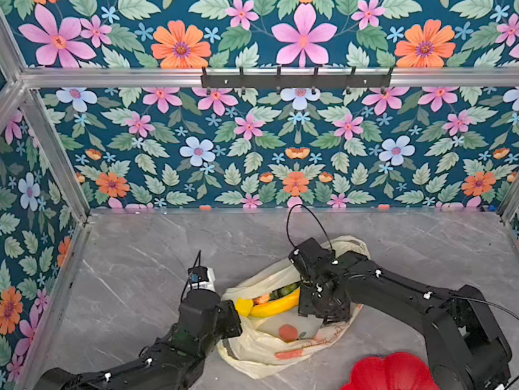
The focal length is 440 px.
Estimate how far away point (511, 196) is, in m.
1.21
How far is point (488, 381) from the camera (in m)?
0.58
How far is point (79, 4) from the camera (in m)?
0.85
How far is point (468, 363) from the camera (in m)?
0.56
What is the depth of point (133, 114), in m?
1.03
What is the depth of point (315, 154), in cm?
113.8
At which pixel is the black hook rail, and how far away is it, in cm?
(354, 79), 93.6 cm
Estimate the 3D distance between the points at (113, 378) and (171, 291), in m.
0.55
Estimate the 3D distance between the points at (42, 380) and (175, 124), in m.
0.73
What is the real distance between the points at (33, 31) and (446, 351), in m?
0.95
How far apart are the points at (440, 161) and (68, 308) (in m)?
0.99
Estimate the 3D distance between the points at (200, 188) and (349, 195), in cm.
40.9
